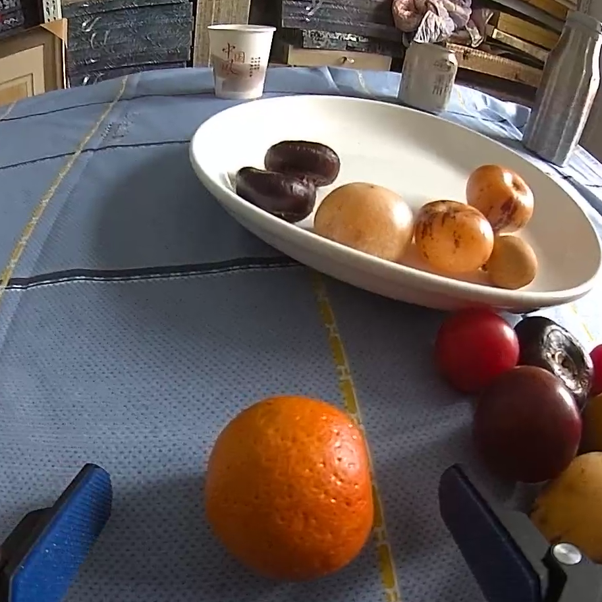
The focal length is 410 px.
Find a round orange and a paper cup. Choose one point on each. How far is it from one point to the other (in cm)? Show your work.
Round orange: pixel (290, 485), depth ≈ 8.0 cm
Paper cup: pixel (241, 60), depth ≈ 33.5 cm
Offset across the image ≈ 33.2 cm
Depth offset = 33.5 - 8.0 = 25.5 cm
Total distance = sqrt(offset across the image^2 + depth offset^2) = sqrt(33.2^2 + 25.5^2) = 41.9 cm
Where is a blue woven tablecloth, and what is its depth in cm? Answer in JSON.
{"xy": [82, 350], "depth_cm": 15.1}
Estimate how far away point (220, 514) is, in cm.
8.5
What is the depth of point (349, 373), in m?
0.15
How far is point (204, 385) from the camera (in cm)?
14.5
